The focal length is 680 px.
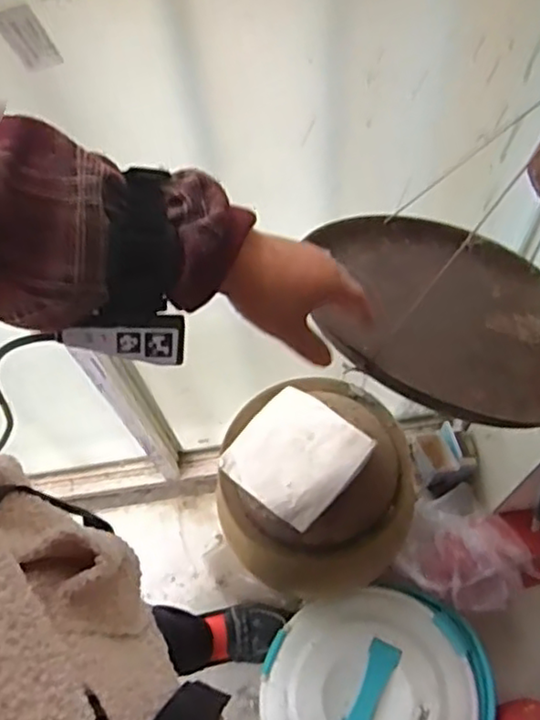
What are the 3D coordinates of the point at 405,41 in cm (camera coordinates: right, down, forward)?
(10.5, -24.6, 51.9)

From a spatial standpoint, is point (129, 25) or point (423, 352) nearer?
point (129, 25)

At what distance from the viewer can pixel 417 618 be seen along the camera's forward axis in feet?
3.488

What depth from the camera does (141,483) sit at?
131.4 cm

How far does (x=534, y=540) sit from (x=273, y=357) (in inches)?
20.60

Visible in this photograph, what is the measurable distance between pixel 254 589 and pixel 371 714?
0.961ft

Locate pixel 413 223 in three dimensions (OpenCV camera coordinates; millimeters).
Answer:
(155, -147, 725)

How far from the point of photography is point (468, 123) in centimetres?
60.2

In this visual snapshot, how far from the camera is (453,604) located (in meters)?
1.081

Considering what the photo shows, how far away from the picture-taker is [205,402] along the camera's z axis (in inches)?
46.20

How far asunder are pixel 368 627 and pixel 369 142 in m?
0.774

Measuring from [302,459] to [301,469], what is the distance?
13 mm

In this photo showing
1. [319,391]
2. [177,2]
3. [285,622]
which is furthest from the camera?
[285,622]

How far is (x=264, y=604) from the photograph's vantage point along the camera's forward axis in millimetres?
1175

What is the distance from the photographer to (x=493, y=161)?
0.671 metres

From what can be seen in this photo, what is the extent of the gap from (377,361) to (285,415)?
1.195 ft

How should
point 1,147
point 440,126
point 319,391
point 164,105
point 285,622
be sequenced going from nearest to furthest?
point 1,147
point 164,105
point 440,126
point 319,391
point 285,622

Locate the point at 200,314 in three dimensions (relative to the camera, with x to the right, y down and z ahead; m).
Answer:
(-0.106, -0.069, 1.050)

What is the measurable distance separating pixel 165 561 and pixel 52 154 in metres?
1.037

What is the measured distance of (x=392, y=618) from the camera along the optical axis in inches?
42.15

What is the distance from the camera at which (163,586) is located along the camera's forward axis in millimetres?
1241

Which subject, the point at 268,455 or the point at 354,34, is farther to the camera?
the point at 268,455

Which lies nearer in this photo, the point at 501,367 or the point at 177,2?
the point at 177,2
